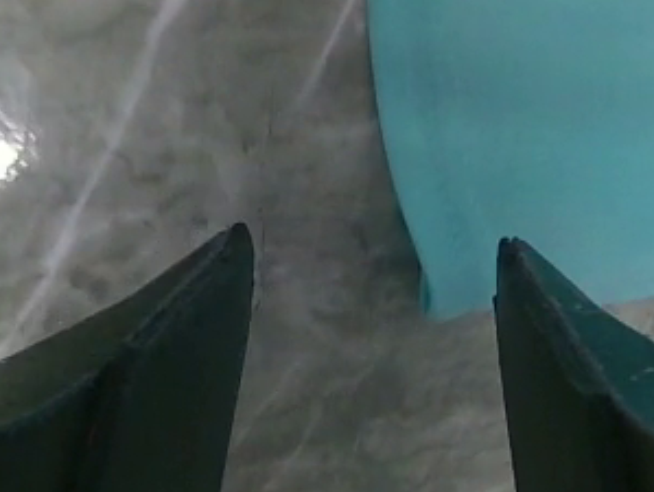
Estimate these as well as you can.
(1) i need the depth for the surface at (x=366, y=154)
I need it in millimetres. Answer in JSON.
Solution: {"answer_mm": 175}
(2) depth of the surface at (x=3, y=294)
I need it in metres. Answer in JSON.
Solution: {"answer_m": 0.170}
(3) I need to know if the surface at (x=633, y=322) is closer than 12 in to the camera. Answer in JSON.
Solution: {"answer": true}
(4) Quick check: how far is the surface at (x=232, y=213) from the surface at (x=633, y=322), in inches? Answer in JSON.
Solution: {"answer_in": 3.9}
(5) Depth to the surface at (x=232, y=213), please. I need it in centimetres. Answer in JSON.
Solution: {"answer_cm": 17.3}
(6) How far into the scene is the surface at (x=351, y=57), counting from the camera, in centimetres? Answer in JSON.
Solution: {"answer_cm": 16.7}
